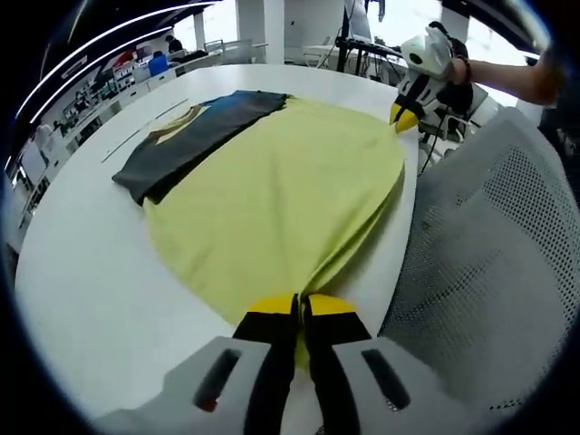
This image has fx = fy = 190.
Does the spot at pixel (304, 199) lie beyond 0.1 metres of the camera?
Yes.

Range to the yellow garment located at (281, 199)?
About 0.170 metres.

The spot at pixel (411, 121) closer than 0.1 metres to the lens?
No.

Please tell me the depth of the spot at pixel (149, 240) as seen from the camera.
About 0.145 metres.

